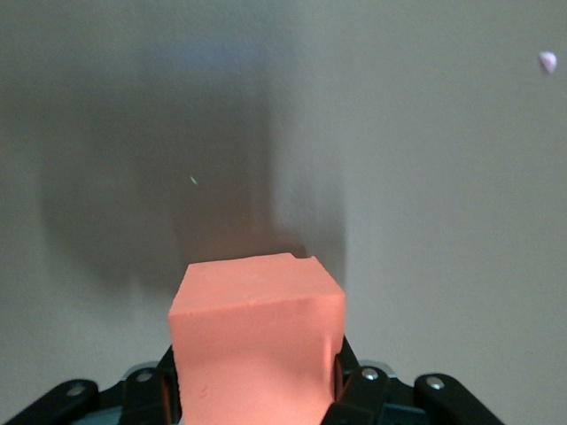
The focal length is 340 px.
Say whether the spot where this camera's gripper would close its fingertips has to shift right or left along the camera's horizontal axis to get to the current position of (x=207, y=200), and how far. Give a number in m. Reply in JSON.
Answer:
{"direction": "left", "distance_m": 0.027}

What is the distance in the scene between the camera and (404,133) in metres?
0.180

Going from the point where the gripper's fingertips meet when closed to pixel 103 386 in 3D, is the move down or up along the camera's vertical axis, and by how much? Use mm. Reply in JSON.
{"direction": "down", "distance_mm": 27}

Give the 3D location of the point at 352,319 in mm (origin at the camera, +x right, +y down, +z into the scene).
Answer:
(37, 58, 190)

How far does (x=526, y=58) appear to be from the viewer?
18.7 centimetres

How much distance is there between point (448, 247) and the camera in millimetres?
194

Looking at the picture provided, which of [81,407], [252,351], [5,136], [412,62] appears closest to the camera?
[81,407]

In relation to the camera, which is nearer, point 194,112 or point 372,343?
point 194,112

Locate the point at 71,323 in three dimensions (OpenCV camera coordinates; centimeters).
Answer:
(-10.4, 5.3, 16.4)

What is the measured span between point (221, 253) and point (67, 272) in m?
0.072

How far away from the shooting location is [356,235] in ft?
0.602

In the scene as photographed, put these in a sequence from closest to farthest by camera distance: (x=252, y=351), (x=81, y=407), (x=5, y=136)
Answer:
(x=81, y=407), (x=252, y=351), (x=5, y=136)

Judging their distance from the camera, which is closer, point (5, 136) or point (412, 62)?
point (5, 136)

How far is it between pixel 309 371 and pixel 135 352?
0.096m

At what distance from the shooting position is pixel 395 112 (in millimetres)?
178

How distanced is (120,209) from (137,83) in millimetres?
58

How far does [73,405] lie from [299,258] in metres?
0.112

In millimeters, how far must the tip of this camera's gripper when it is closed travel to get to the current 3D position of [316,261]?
45

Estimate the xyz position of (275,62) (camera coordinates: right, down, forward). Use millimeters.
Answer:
(-5, -73, 164)

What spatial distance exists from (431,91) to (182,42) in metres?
0.128

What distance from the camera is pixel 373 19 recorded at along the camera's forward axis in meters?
0.169

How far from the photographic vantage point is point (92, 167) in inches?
6.16

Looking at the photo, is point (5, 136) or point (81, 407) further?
point (5, 136)

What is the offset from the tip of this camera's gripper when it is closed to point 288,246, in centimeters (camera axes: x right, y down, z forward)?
(1.2, -4.3, 1.4)

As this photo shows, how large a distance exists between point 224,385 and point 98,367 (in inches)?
3.43

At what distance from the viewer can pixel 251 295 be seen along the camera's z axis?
12.5 cm

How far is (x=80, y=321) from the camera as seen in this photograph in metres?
0.165
